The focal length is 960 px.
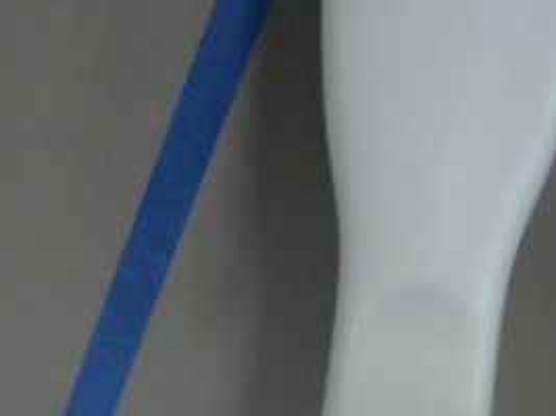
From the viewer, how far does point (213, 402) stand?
7.92 inches

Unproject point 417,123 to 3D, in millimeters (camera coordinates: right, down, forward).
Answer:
(21, -13, 147)

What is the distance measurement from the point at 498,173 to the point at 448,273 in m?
0.017

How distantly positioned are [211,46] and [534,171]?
71 mm

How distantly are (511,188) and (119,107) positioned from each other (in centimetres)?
8.3

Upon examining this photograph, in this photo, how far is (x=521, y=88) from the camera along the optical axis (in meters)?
0.145

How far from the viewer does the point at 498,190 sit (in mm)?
148

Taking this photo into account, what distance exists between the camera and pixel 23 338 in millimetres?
204

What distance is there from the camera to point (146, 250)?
0.197 meters

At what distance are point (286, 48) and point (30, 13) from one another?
5.1 cm

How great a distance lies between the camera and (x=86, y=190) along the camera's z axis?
19.7 centimetres

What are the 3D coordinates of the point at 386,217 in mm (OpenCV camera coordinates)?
(17, 1, 151)

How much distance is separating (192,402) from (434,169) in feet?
0.271

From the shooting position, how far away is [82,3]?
0.191 m

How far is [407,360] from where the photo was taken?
0.152 meters

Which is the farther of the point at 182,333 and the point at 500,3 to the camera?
the point at 182,333

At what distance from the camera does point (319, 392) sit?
7.81 inches

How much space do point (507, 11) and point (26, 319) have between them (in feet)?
0.385

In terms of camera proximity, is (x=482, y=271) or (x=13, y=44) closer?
(x=482, y=271)

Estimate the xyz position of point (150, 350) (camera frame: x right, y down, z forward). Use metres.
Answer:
(-0.026, 0.030, 0.201)

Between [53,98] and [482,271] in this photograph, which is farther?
[53,98]
